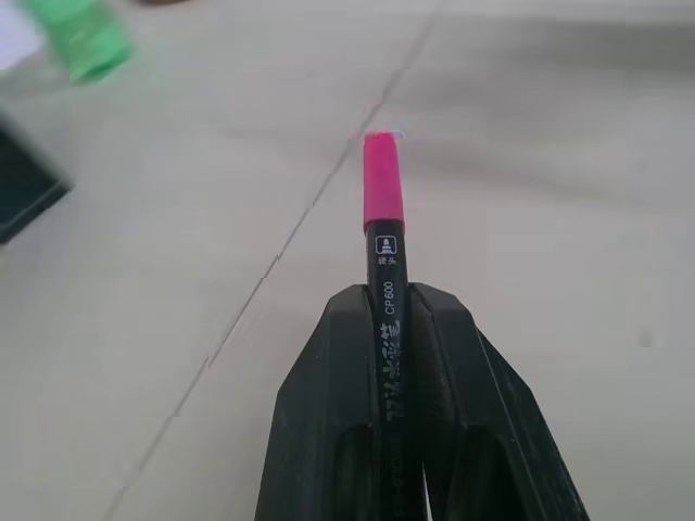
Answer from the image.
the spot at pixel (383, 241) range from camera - 94 millimetres.
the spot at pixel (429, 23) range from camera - 322 millimetres.
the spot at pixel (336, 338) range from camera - 70 millimetres.
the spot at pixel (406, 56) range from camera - 302 millimetres.
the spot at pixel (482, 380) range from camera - 63 millimetres.
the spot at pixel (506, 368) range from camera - 66 millimetres.
